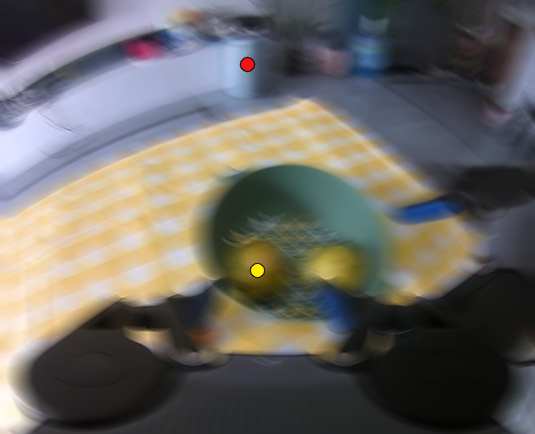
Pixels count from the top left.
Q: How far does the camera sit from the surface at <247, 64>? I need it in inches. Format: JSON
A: {"estimate_in": 52.4}
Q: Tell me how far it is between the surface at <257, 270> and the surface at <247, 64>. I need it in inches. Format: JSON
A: {"estimate_in": 57.3}
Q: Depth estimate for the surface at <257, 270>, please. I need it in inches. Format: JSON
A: {"estimate_in": 9.7}
